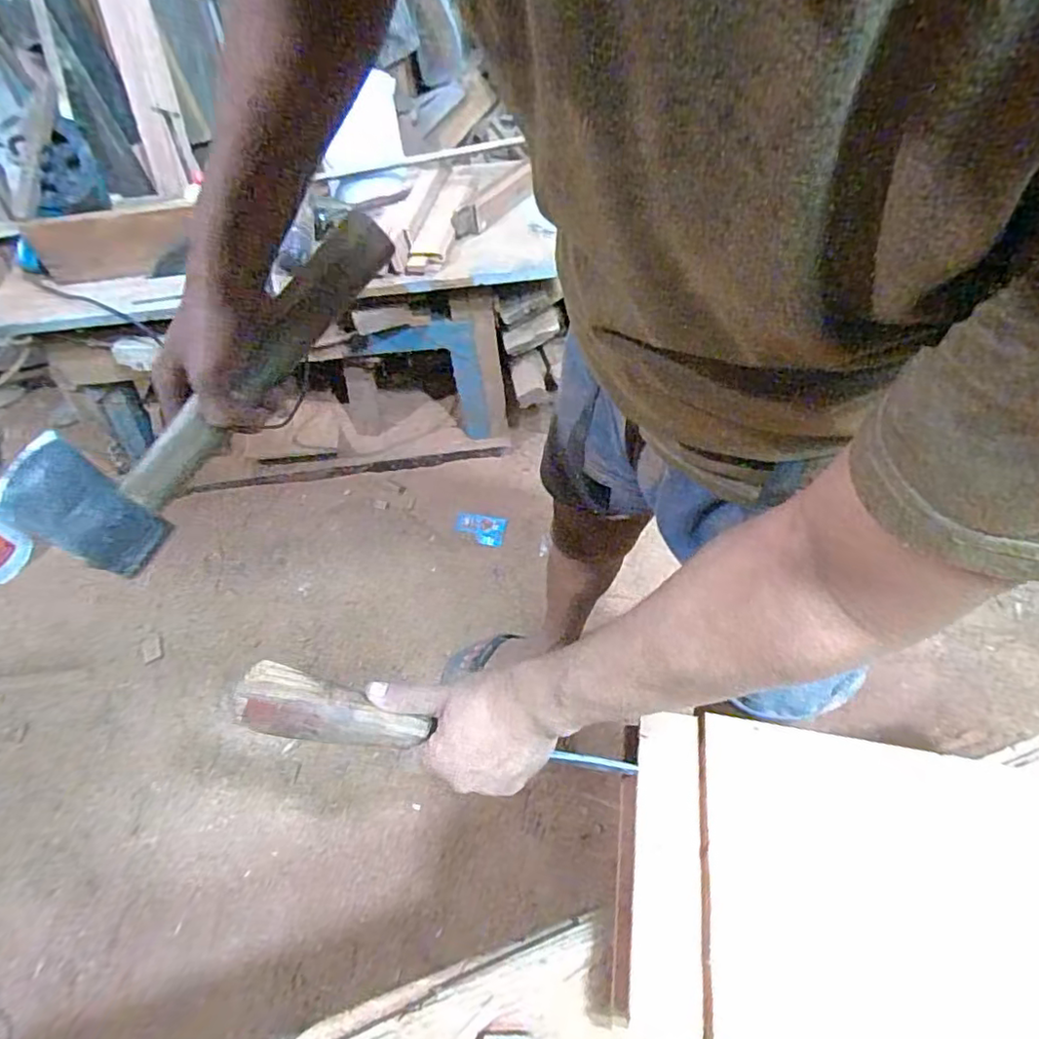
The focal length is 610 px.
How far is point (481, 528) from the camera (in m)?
1.41
